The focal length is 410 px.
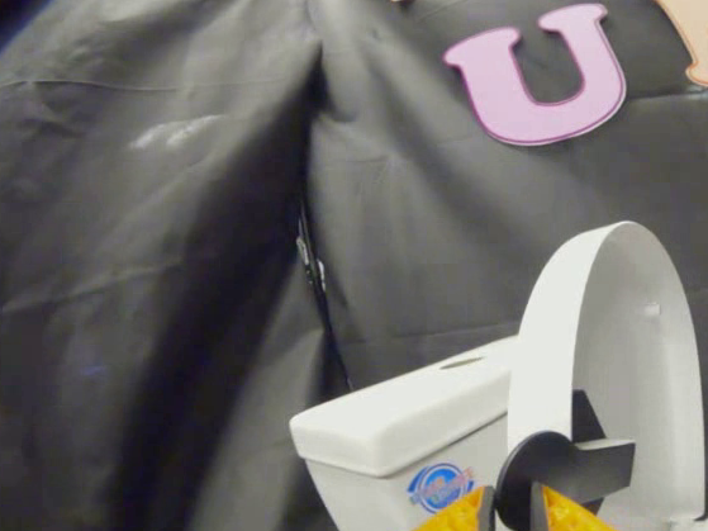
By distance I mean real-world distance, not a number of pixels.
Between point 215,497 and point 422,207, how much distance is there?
2.093 ft

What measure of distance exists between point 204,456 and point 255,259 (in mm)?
366

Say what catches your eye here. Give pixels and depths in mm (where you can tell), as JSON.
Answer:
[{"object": "white toilet lid", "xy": [628, 365]}, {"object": "black handle", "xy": [571, 464]}, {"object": "tank", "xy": [400, 422], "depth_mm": 247}]

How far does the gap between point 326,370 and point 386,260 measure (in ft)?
0.833

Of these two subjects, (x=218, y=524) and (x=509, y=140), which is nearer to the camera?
(x=218, y=524)

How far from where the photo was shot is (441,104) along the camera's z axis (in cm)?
71.6

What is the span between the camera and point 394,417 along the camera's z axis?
0.812 feet

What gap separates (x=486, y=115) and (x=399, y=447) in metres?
0.637

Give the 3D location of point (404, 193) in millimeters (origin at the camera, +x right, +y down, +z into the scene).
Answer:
(85, -151, 749)

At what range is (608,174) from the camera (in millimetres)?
549

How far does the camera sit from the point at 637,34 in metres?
0.488

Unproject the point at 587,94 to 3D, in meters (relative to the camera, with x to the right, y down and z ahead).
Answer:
(0.341, -0.344, 0.556)

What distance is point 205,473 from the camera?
519mm

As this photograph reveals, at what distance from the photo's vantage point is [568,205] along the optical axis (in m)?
0.591

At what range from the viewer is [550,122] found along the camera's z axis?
23.58 inches

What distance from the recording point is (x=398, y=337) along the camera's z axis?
75.6 centimetres

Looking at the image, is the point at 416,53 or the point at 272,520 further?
the point at 416,53
